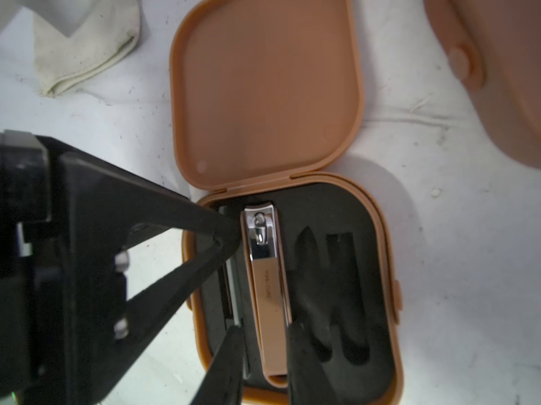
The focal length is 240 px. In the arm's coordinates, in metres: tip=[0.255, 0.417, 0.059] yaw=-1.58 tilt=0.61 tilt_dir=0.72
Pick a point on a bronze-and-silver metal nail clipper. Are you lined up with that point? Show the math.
Bronze-and-silver metal nail clipper: at (269, 286)
Spot straight below the gripper: (282, 315)
Offset right in the image: about -0.006 m
Offset up in the image: about 0.013 m
Image right, in the arm's axes = (cos(yaw), sin(yaw)) = (cos(-1.58), sin(-1.58)) = (-0.009, -1.000)
Image up, in the arm's axes = (-sin(yaw), cos(yaw)) = (1.000, -0.009)
Move = offset right * image right + offset up * image up = -0.006 * (-0.009, -1.000) + 0.013 * (1.000, -0.009) = (0.013, 0.006) m
Goal = tip + move = (0.255, 0.417) + (0.013, 0.006) = (0.268, 0.423) m
Length of the move = sqrt(0.013^2 + 0.006^2) = 0.014 m
Lined up (within 0.02 m)? 0.014 < 0.02, so yes
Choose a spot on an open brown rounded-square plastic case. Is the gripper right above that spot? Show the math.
Open brown rounded-square plastic case: at (388, 253)
Spot straight below the gripper: (282, 315)
Offset right in the image: about 0.046 m
Offset up in the image: about 0.031 m
Image right, in the arm's axes = (cos(yaw), sin(yaw)) = (cos(-1.58), sin(-1.58)) = (-0.009, -1.000)
Image up, in the arm's axes = (-sin(yaw), cos(yaw)) = (1.000, -0.009)
Move = offset right * image right + offset up * image up = 0.046 * (-0.009, -1.000) + 0.031 * (1.000, -0.009) = (0.031, -0.046) m
Goal = tip + move = (0.255, 0.417) + (0.031, -0.046) = (0.286, 0.371) m
Length of the move = sqrt(0.031^2 + (-0.046)^2) = 0.055 m
Lined up (within 0.02 m)? 0.055 >= 0.02, so no
